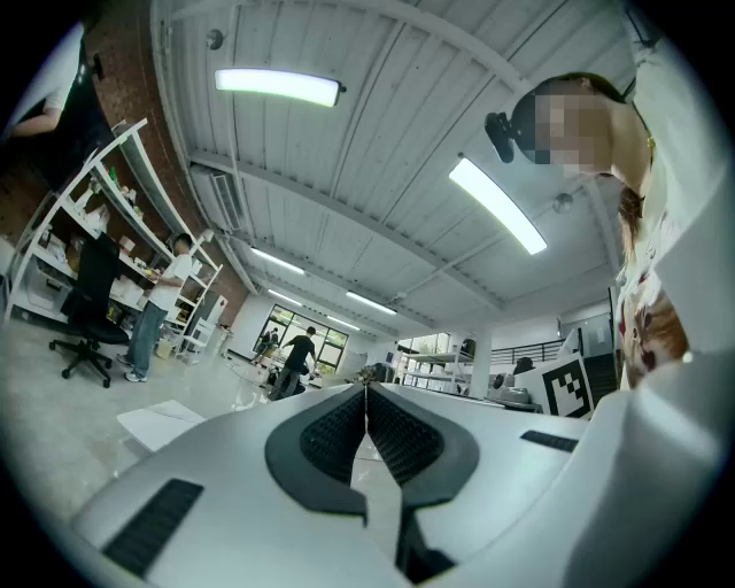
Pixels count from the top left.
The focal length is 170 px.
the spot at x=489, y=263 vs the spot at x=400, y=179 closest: the spot at x=400, y=179
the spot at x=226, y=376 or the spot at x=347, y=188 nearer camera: the spot at x=347, y=188
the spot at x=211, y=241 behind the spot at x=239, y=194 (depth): 1.0m
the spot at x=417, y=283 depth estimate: 3.4m
